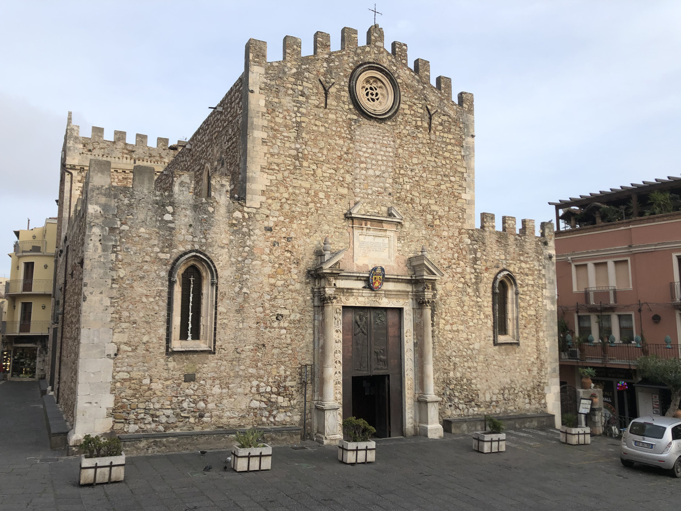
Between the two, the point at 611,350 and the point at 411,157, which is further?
the point at 611,350

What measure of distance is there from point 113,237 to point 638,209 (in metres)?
24.8

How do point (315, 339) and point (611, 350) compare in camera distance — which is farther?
point (611, 350)

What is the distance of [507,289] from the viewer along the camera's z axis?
1742cm

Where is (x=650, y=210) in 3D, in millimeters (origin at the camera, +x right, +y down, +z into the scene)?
(14696, -2111, 25219)

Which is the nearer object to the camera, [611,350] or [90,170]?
[90,170]

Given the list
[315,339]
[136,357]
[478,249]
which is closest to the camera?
[136,357]

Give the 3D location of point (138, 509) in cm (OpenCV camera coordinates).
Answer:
(-305, 383, 802)

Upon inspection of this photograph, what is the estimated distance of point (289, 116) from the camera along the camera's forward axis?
14195 millimetres

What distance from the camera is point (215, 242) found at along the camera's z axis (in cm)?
1280

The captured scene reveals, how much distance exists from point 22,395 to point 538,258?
23.1 m

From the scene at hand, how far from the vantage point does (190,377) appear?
39.8 ft

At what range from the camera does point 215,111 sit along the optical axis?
16.0 m

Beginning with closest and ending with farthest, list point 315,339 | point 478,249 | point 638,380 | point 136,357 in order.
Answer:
point 136,357
point 315,339
point 478,249
point 638,380

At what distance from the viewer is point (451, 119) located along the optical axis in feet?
55.7

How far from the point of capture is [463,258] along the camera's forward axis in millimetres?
16406

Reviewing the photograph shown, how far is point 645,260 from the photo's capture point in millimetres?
23875

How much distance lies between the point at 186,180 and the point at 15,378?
98.9 ft

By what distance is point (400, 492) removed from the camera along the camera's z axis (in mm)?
9570

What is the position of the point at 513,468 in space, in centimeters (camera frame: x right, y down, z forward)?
(387, 475, 1187)

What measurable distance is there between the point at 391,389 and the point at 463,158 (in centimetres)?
759

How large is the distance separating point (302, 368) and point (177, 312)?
134 inches

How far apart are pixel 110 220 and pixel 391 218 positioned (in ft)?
24.2
